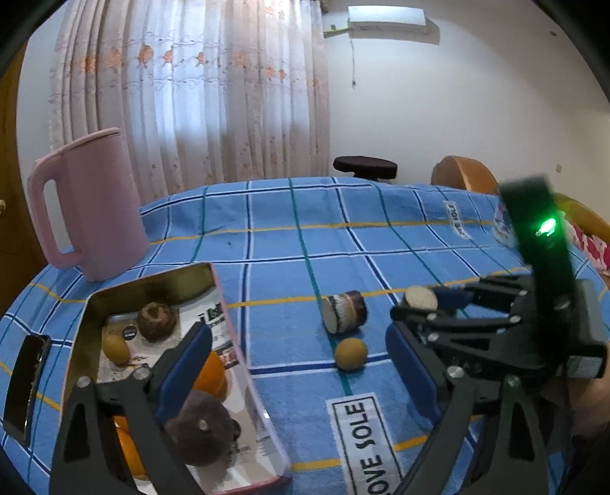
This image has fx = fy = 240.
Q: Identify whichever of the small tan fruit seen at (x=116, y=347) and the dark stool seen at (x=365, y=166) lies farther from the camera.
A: The dark stool.
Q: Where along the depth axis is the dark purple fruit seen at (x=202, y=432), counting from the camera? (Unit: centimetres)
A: 8.7cm.
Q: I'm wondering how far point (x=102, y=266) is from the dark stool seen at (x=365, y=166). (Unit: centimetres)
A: 197.7cm.
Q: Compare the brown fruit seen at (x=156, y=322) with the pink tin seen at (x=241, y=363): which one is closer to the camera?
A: The pink tin.
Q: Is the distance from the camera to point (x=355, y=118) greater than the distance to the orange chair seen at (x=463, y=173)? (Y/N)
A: Y.
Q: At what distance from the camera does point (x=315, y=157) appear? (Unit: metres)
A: 2.136m.
